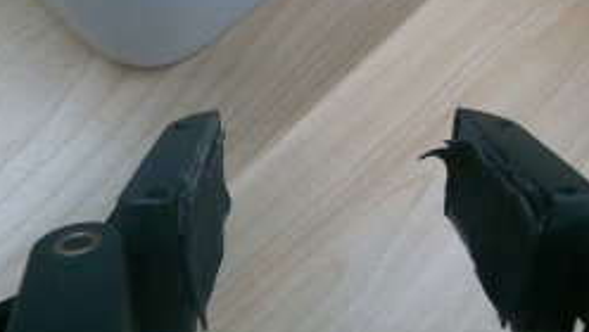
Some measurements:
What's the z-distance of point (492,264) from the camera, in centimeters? Approx. 9 centimeters
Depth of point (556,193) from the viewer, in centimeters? Approx. 8 centimeters
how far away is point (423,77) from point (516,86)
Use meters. Approx. 0.04 meters
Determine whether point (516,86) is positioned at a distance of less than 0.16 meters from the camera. No
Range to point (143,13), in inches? Approx. 6 inches
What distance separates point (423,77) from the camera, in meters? Approx. 0.21 meters
